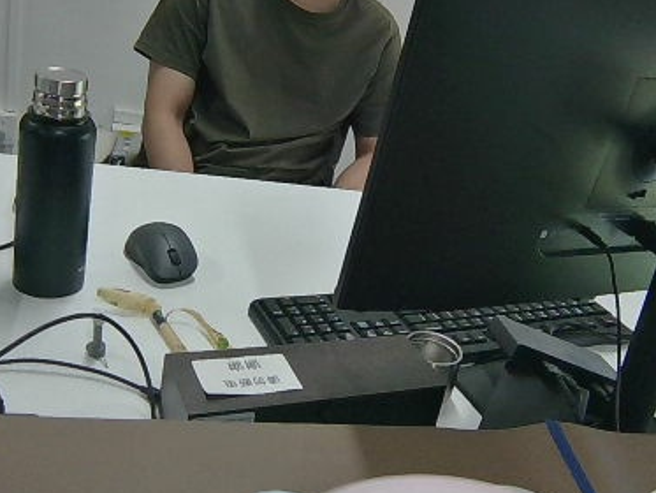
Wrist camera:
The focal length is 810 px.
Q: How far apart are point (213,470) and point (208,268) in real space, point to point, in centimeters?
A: 46.0 centimeters
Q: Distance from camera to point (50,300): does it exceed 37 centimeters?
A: yes
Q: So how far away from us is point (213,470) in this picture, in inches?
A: 20.1 inches
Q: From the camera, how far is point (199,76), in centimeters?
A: 151.4 centimeters
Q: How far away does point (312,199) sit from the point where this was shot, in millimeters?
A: 1192 millimeters
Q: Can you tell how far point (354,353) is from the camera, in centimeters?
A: 72.5 centimeters
